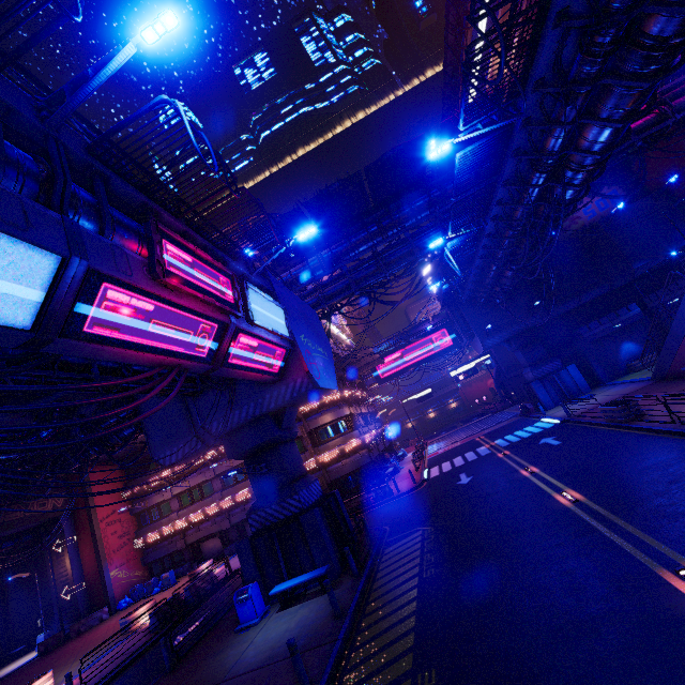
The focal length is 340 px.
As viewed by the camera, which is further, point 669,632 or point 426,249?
point 426,249

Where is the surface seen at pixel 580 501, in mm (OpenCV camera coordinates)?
(7882, 5261, 11336)

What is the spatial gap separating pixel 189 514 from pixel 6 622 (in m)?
18.0

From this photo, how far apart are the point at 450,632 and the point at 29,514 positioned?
116 ft

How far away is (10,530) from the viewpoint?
87.0 feet

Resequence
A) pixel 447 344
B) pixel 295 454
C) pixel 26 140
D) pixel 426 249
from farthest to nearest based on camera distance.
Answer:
1. pixel 447 344
2. pixel 426 249
3. pixel 295 454
4. pixel 26 140

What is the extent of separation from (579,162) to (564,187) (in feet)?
4.31

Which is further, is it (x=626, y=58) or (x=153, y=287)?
(x=626, y=58)

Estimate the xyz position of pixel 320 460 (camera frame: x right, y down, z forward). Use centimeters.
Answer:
(-190, 1026, 2970)

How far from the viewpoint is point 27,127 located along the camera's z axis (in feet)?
21.4

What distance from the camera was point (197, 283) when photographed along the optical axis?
9180 mm

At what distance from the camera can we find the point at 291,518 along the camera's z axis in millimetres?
15062

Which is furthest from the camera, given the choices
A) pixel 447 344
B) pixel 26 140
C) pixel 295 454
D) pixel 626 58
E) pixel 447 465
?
pixel 447 344

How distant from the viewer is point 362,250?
25641 mm

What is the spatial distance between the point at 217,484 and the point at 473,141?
35404 millimetres

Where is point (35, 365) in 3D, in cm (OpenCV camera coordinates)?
(-599, 45, 670)

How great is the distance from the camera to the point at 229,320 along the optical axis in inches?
422

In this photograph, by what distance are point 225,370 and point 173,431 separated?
29.8 ft

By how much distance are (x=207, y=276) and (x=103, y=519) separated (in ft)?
109

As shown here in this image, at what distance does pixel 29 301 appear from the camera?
5664 mm

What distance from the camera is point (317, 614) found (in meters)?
11.4

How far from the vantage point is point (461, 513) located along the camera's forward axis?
15328 millimetres

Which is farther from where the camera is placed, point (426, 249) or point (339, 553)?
point (426, 249)
